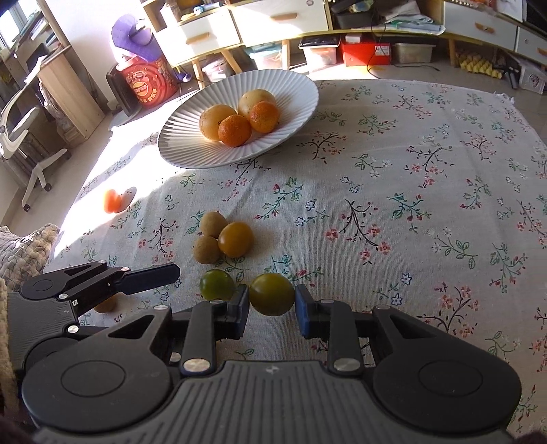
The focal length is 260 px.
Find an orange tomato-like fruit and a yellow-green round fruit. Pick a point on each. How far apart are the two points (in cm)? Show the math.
Orange tomato-like fruit: at (236, 239), depth: about 20.2 cm
Yellow-green round fruit: at (270, 292), depth: about 13.2 cm
Gap in the image plane: about 3.8 cm
Depth gap = 20.2 - 13.2 = 7.0 cm
Distance = sqrt(gap in the image plane^2 + depth gap^2) = sqrt(3.8^2 + 7.0^2) = 8.0 cm
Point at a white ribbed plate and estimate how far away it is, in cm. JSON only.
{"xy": [181, 142], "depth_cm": 28.6}
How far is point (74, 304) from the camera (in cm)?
12.3
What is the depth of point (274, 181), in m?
0.238
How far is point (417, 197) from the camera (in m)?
0.197
